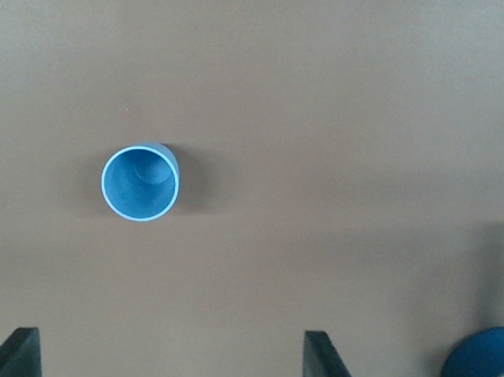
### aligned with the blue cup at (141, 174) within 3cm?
no

